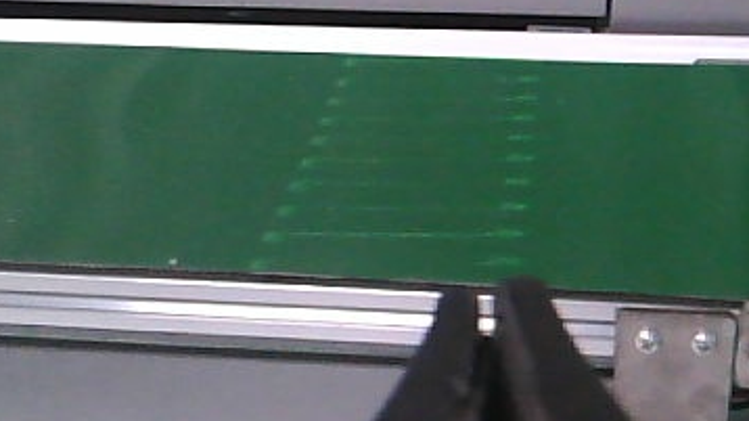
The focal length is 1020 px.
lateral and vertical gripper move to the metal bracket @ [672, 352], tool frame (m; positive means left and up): -0.051, -0.103
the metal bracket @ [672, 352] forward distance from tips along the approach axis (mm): 147
